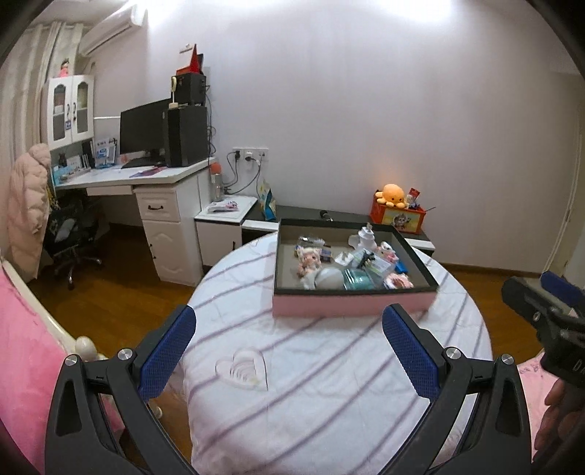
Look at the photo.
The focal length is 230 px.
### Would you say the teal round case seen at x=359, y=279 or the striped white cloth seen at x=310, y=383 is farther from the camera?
teal round case

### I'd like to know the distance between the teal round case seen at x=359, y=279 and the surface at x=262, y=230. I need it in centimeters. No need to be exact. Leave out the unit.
95

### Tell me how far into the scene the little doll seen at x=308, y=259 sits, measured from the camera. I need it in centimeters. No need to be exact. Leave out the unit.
40

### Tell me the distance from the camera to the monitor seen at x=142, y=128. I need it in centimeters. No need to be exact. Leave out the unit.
122

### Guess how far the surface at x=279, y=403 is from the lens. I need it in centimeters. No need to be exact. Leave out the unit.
21

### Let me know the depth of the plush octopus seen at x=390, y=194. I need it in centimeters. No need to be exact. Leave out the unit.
122

